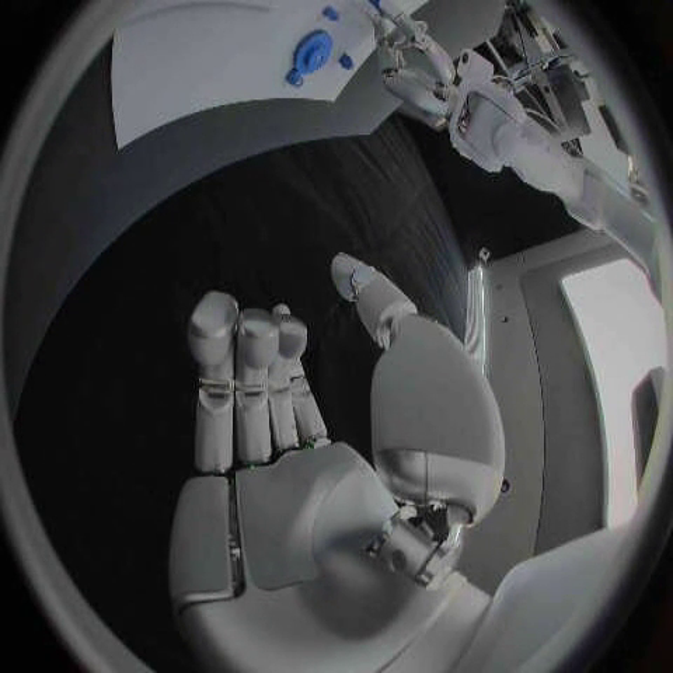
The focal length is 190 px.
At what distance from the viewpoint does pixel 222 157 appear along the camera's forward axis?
0.749 ft

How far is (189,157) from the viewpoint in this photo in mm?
173

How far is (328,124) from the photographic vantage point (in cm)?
36.9
